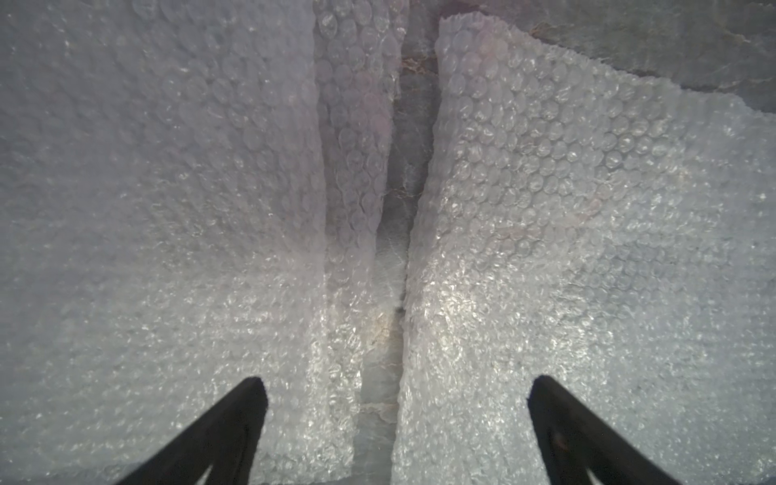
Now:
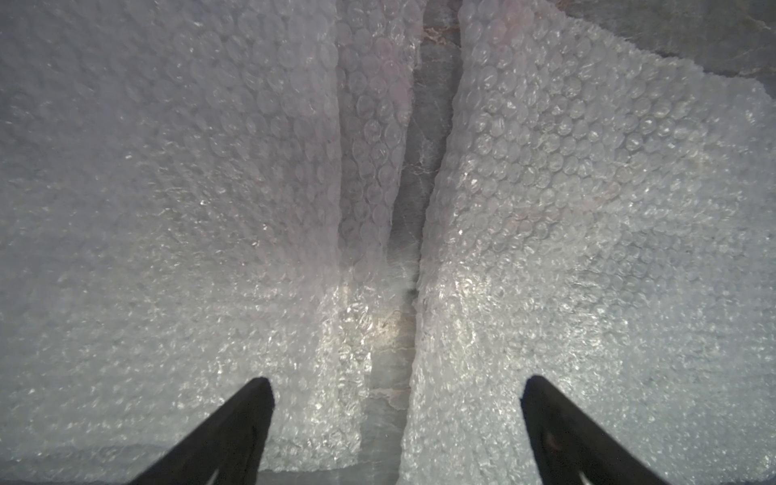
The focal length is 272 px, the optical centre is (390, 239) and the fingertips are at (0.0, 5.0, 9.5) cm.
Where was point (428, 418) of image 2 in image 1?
[416, 432]
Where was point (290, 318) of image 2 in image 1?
[281, 340]
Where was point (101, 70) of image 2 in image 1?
[95, 116]
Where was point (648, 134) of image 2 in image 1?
[626, 152]
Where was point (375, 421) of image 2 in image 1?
[367, 434]
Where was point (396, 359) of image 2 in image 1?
[386, 375]
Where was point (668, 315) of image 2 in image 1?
[654, 325]
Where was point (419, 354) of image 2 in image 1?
[406, 371]
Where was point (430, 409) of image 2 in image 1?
[418, 423]
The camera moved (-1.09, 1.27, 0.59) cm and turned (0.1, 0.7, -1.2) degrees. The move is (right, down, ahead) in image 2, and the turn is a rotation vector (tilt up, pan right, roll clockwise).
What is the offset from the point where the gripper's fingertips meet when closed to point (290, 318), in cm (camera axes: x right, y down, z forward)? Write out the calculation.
Match in image 1: (281, 340)
Lens distortion: small, but non-square pixels can throw off triangulation
Depth by eye ≈ 15.0 cm
Right of the camera ≈ -5.5 cm
Down from the camera ≈ 4.1 cm
From the fingertips = (right, down, depth) − fingertips = (-5.5, 4.1, 15.0) − (0.0, 5.0, 9.5) = (-5.5, -0.9, 5.5) cm
Between the fingers? no
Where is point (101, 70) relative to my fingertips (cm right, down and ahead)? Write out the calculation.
Match in image 1: (95, 116)
Lens distortion: small
With the camera's turn undone = (95, 116) rotated by (-0.1, -0.7, 1.2) degrees = (91, 109)
Parallax in y = 109 − 70 = 39 px
Pixels from centre = 109 − 239 = -130 px
Depth = (focal length × move down − pixels from centre × move ahead) / parallax = (272 × 1.27 − (-130) × 0.59) / 39 = (345.44 − (-76.7)) / 39 = 422.14 / 39 = 10.8 cm
Right of the camera ≈ -11.5 cm
Down from the camera ≈ -6.3 cm
From the fingertips = (right, down, depth) − fingertips = (-11.5, -6.3, 10.8) − (0.0, 5.0, 9.5) = (-11.5, -11.3, 1.3) cm
Between the fingers? no
